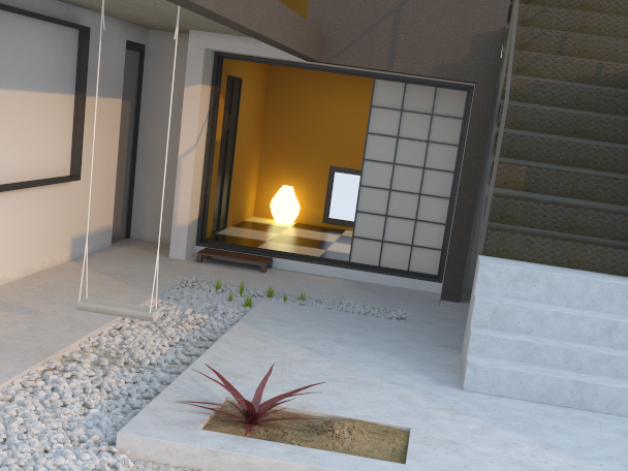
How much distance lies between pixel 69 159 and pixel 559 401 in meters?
4.72

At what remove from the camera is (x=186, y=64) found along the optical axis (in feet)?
31.9

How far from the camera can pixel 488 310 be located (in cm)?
593

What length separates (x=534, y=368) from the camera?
5.66 meters

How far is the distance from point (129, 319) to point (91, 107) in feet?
8.49

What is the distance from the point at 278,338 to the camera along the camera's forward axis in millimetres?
6322

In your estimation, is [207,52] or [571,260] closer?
[571,260]

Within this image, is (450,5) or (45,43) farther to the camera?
(450,5)

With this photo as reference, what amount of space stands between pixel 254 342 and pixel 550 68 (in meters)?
3.49

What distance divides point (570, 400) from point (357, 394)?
4.45ft

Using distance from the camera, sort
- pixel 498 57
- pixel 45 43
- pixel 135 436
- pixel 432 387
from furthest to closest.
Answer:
1. pixel 498 57
2. pixel 45 43
3. pixel 432 387
4. pixel 135 436

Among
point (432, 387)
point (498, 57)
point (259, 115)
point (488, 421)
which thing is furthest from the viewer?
point (259, 115)

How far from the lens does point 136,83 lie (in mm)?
9707

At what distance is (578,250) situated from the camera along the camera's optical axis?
6333 millimetres

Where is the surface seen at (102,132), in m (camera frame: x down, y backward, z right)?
(-0.95, -8.79, -1.98)

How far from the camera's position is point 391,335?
6.84 meters

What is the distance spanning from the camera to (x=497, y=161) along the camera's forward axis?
20.8ft

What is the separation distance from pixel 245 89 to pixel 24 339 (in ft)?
18.4

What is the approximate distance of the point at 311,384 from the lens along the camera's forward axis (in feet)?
16.0

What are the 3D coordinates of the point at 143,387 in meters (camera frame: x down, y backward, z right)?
(0.87, -5.18, -0.98)

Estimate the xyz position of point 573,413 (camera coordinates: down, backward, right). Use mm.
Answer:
(1078, -5415, 1577)

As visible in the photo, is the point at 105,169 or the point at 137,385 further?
the point at 105,169

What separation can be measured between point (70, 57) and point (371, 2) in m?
2.62
